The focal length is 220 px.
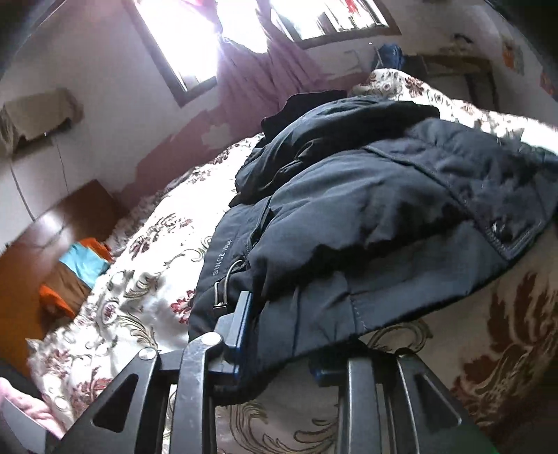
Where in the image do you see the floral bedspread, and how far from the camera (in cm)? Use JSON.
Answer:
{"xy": [133, 279], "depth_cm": 30.1}

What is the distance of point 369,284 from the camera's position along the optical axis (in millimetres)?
100

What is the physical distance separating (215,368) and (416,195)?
0.464 ft

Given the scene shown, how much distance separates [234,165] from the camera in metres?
0.718

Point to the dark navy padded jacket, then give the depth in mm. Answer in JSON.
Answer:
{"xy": [366, 217], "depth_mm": 120}

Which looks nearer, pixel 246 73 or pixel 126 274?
pixel 126 274

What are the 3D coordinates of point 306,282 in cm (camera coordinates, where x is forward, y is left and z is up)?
(11.6, -1.6, -2.3)

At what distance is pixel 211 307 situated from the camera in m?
0.155

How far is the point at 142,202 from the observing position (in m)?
1.366

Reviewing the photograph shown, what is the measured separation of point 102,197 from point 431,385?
5.914ft

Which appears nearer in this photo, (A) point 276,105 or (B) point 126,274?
(B) point 126,274

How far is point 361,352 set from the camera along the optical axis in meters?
0.073

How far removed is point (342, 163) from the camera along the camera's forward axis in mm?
187

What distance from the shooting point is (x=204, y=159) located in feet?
4.422

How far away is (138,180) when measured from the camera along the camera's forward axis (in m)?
1.347

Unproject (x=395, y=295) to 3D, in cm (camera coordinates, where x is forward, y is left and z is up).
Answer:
(9.0, -5.8, -2.7)

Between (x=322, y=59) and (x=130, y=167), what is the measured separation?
1581 mm

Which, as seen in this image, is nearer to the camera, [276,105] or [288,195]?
[288,195]

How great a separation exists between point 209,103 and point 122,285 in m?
1.317
